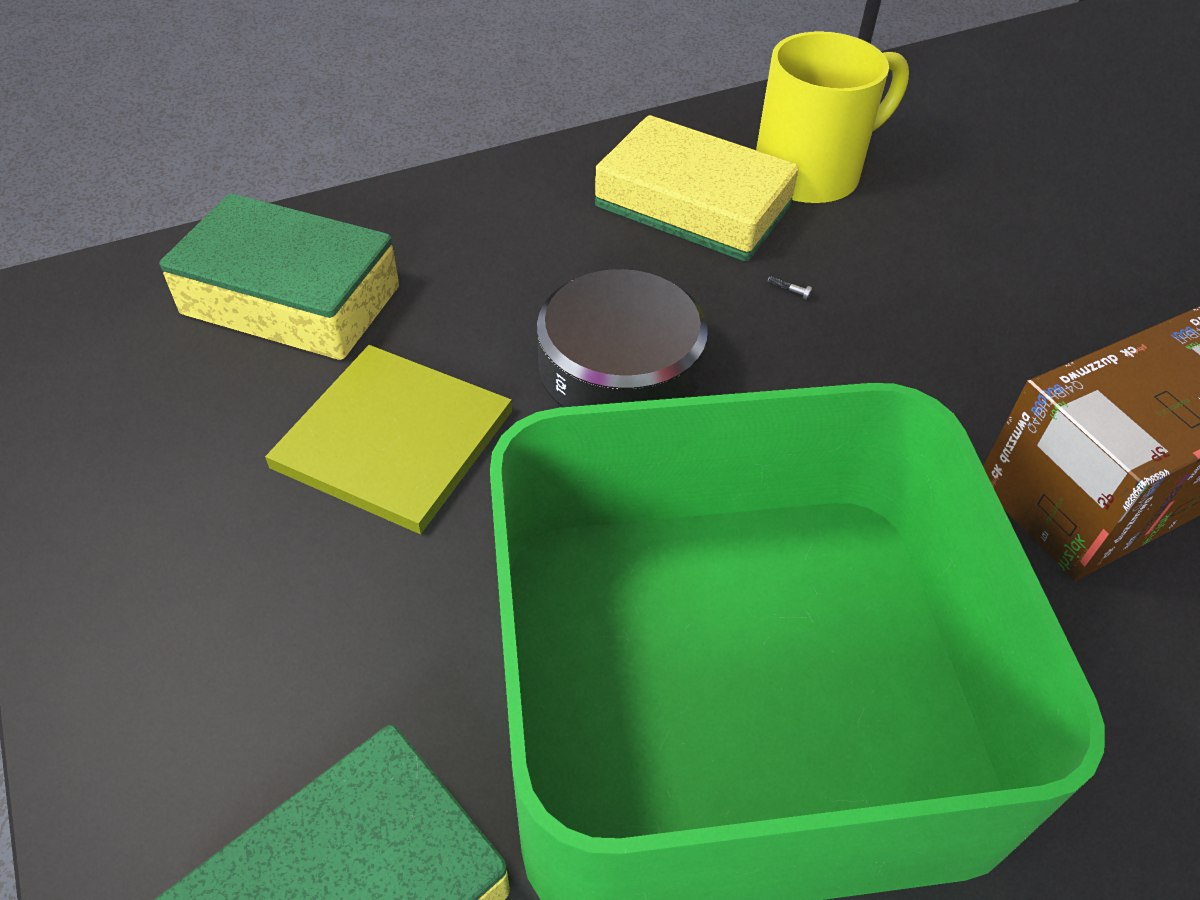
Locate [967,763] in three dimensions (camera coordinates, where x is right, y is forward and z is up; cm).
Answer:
(14.1, 37.7, -12.0)

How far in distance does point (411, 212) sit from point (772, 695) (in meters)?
0.363

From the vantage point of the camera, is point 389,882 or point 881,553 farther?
point 881,553

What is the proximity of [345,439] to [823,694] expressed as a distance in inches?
9.66

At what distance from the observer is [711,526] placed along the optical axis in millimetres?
446

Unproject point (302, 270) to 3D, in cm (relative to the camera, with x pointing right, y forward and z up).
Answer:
(-15.2, 50.2, 9.2)

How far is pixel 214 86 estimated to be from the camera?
6.262 feet

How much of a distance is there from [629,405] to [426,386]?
14.1cm

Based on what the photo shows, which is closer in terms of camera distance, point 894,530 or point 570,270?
point 894,530

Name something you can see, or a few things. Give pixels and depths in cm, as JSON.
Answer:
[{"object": "bolt", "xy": [792, 287], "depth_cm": 55.0}, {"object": "can", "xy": [620, 340], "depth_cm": 47.6}]

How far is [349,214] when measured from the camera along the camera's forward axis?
0.591 metres

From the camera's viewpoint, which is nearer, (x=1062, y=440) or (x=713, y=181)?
(x=1062, y=440)

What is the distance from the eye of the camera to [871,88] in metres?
0.557

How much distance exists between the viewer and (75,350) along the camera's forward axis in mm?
512

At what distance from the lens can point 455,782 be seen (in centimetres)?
37.1

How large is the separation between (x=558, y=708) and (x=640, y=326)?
192 millimetres

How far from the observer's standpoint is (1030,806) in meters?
0.295

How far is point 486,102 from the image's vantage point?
6.221 ft
